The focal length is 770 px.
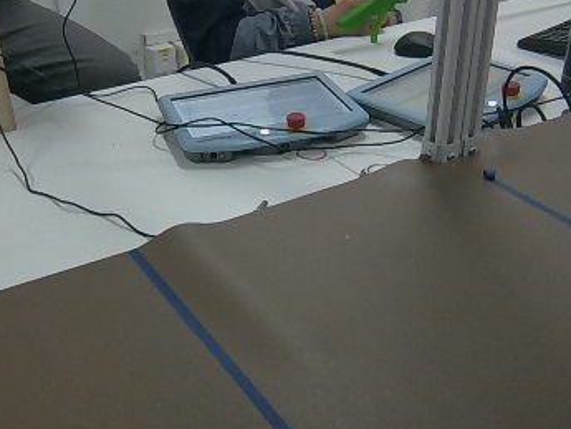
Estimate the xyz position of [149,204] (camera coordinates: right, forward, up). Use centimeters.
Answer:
(-18.4, 103.9, 1.3)

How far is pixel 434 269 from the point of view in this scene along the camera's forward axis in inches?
28.22

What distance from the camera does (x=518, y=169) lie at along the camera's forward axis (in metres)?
0.892

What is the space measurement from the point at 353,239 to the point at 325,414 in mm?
243

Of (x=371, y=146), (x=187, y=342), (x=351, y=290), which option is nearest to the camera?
(x=187, y=342)

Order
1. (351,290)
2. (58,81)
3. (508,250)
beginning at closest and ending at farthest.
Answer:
(351,290) → (508,250) → (58,81)

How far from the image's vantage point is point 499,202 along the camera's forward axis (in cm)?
82.3

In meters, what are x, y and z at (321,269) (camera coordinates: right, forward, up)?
(0.034, 0.717, -0.051)

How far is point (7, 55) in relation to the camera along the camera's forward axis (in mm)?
1469

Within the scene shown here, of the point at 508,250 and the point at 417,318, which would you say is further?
the point at 508,250

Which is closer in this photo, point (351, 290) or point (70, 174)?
point (351, 290)

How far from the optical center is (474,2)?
0.808 meters

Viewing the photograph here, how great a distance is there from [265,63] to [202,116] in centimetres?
33.5

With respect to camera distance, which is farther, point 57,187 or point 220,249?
point 57,187

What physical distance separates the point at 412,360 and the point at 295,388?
9.8cm

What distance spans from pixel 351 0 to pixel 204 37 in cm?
32.0

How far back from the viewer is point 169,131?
1.240 m

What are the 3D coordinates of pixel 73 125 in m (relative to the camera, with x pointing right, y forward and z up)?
(-0.352, 1.272, 0.149)

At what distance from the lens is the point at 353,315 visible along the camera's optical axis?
25.89 inches

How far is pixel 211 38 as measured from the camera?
1656mm

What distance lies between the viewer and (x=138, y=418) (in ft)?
1.814

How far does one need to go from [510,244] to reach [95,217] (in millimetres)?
534

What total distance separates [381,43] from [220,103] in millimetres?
494
